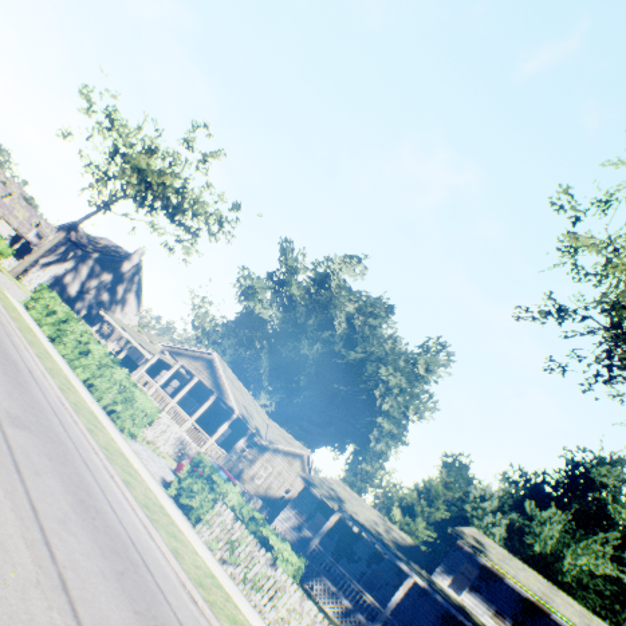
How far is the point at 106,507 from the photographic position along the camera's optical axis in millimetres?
8463

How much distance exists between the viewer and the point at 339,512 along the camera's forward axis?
2384 cm

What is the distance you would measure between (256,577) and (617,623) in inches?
1445

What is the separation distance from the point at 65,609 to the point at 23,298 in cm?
3082

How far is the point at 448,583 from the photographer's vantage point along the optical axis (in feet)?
81.2

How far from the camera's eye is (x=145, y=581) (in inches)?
275

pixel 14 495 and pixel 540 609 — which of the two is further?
pixel 540 609

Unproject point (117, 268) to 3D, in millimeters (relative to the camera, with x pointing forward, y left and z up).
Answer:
(50498, 23782, 5170)

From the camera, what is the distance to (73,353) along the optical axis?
2002 centimetres

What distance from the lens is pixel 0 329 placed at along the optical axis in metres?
14.8

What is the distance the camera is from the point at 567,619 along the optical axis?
21227mm

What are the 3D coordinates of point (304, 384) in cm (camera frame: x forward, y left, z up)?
(6453, 150, -1105)

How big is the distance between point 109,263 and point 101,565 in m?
49.6

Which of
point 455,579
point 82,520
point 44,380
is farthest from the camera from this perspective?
point 455,579

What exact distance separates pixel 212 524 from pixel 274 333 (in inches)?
2517

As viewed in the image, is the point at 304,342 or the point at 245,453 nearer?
the point at 245,453

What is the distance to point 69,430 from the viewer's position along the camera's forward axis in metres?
11.0

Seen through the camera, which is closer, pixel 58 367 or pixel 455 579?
pixel 58 367

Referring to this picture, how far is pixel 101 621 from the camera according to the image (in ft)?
16.3

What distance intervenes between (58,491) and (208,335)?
6611 centimetres

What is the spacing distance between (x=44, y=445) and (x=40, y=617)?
5275 millimetres

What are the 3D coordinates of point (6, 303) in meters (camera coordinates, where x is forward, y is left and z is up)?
(20.04, 15.27, 0.44)

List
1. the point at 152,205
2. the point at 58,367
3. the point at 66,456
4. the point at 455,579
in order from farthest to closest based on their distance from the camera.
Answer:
the point at 152,205 → the point at 455,579 → the point at 58,367 → the point at 66,456
